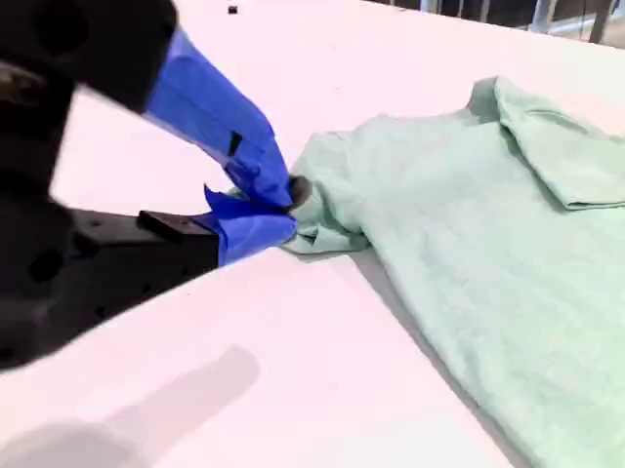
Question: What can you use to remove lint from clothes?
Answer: A lint roller

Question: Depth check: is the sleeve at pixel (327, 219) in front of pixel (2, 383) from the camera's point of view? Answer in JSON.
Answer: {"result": false}

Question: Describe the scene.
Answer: A black gripper with blue-covered fingertips reaches in from the left and holds part of a pale green garment. The garment is spread out on a white surface. Some metal legs or poles are visible in the background at the top.

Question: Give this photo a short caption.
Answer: Gripper grasping a pale green shirt

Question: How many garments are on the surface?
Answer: There is one garment on the surface.

